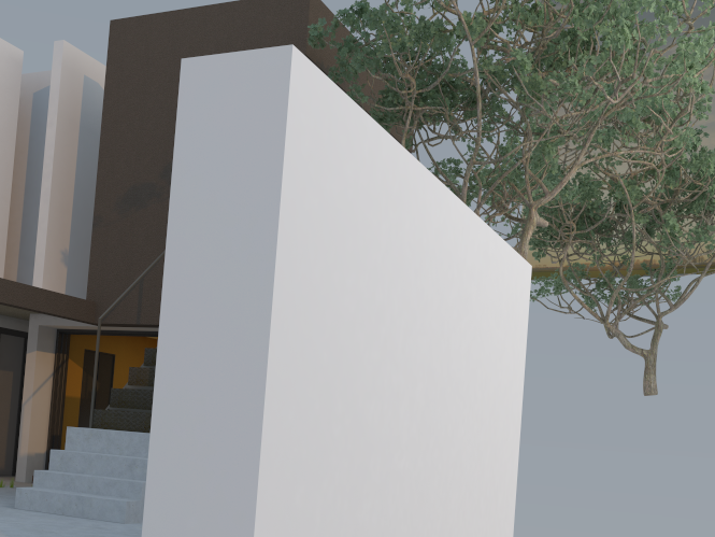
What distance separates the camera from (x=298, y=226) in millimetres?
3668

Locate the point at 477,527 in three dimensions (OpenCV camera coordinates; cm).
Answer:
(80, 169, 614)

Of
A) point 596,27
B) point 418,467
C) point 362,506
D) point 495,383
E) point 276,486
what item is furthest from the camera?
point 596,27

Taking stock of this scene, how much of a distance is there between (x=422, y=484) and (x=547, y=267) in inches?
682

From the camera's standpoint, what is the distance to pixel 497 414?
21.5 feet

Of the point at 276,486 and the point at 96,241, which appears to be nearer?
the point at 276,486

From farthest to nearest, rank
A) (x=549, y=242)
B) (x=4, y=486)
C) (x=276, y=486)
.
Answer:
(x=549, y=242), (x=4, y=486), (x=276, y=486)

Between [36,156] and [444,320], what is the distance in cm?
985

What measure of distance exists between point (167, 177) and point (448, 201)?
6503 millimetres

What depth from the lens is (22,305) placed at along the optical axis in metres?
10.2

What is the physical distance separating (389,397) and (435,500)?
1023 mm

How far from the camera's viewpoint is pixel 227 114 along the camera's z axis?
3688 millimetres

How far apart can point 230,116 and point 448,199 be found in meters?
2.03

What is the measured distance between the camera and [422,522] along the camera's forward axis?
5075 mm

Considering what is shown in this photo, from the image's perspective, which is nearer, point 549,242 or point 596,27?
point 596,27

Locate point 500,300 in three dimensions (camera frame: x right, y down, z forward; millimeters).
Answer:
(967, 225, 6570)

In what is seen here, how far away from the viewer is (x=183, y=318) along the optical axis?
3595 mm

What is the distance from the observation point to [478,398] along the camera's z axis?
20.0ft

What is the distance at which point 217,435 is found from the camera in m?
3.44

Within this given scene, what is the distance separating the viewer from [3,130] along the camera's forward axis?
12.7m

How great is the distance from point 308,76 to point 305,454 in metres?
1.46

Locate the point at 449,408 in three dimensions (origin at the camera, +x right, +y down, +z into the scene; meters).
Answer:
(0.54, 0.81, 5.52)

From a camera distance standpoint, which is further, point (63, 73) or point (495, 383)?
point (63, 73)
